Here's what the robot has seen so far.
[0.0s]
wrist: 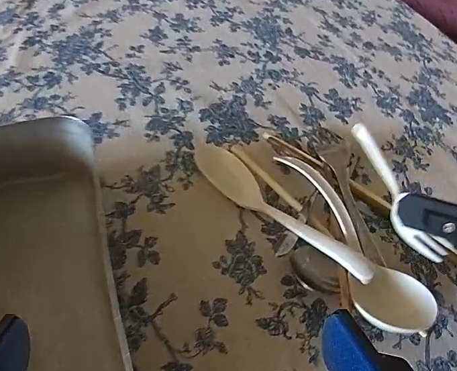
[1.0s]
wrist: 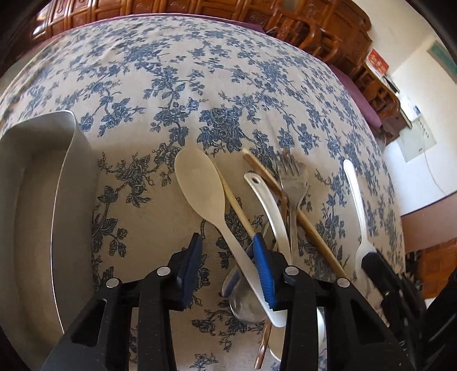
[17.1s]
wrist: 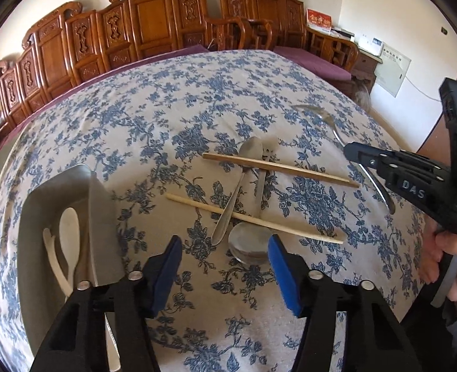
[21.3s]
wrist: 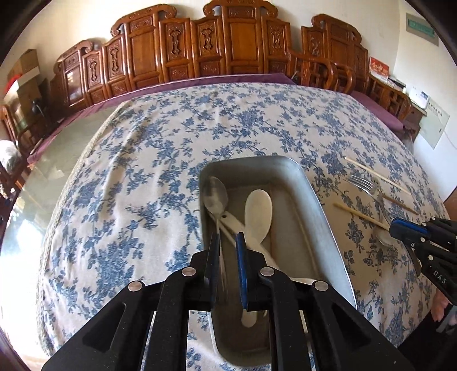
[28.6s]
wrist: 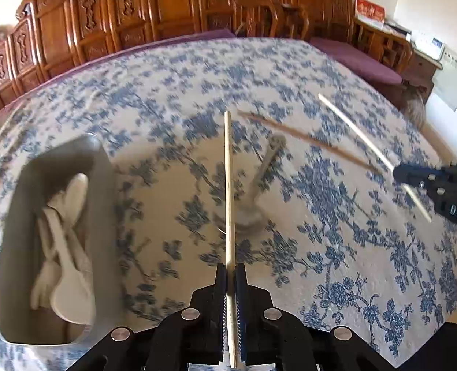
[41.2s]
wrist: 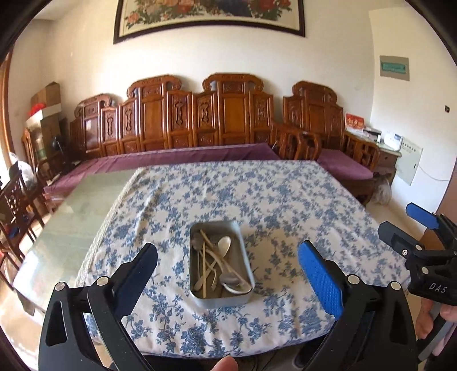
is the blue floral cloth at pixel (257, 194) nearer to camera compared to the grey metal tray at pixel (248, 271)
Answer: no
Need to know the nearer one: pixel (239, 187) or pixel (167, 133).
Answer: pixel (239, 187)
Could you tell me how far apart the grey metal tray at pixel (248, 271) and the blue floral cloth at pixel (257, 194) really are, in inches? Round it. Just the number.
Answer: 13
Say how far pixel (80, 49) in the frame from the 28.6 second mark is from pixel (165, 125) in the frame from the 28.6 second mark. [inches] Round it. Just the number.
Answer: 46
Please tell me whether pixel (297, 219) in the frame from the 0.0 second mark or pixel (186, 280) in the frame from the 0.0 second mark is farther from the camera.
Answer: pixel (297, 219) in the frame from the 0.0 second mark
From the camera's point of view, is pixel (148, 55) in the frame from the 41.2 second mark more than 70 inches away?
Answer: no
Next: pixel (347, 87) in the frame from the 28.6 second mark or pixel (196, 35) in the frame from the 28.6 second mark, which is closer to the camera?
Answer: pixel (347, 87) in the frame from the 28.6 second mark
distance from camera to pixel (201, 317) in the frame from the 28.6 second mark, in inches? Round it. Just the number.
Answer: 3
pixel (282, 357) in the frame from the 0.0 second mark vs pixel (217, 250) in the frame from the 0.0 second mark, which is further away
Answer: pixel (217, 250) in the frame from the 0.0 second mark
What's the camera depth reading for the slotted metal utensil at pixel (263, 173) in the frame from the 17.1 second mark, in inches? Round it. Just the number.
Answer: 8
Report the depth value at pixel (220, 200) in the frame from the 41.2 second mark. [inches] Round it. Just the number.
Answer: 24
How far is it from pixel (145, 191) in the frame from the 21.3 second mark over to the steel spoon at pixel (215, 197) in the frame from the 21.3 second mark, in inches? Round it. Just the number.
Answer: 5
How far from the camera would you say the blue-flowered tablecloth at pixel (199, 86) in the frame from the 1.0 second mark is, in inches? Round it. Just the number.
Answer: 7
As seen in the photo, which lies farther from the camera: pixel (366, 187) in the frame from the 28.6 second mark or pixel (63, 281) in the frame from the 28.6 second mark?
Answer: pixel (366, 187) in the frame from the 28.6 second mark
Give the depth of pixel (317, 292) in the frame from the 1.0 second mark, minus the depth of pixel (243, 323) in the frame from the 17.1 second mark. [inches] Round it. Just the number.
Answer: -2
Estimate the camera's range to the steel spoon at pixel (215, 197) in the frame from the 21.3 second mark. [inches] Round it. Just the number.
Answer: 8
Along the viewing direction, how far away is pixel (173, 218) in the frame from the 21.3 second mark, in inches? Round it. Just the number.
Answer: 9
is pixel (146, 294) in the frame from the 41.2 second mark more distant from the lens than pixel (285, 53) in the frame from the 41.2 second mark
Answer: no
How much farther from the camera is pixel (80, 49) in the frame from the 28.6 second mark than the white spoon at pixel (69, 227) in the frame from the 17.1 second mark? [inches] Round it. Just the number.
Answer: 29
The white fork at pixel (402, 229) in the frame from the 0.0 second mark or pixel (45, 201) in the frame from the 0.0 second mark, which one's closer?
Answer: white fork at pixel (402, 229) in the frame from the 0.0 second mark
